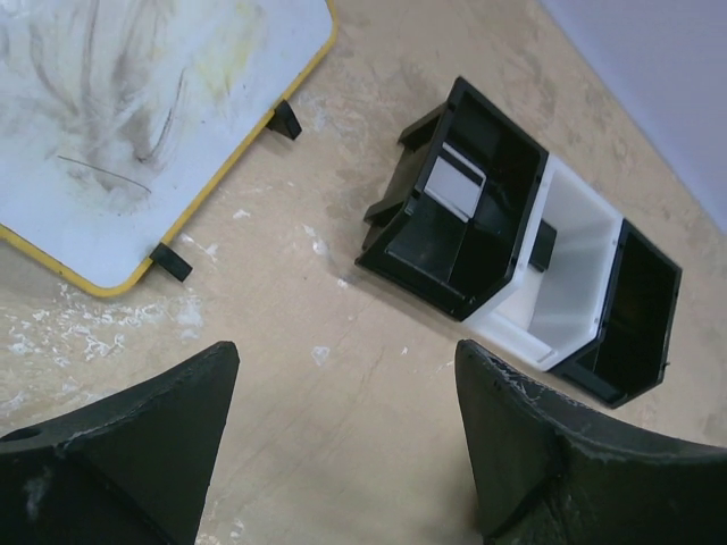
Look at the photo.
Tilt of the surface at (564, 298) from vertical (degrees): 1
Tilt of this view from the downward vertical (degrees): 28
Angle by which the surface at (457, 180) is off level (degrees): 5
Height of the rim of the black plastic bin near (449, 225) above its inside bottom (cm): 7.6
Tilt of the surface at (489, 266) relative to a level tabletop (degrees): 89
